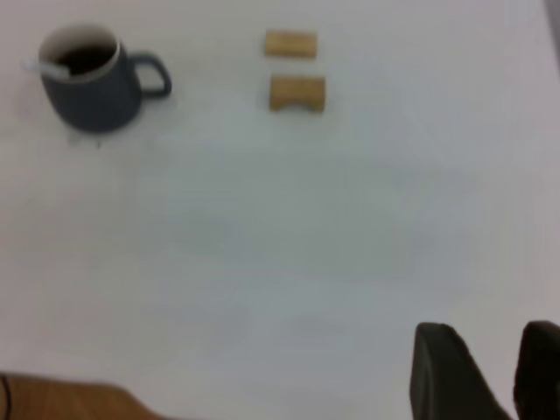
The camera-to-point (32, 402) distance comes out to 44 cm.
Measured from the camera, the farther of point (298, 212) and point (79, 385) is point (298, 212).
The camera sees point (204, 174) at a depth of 57 cm.
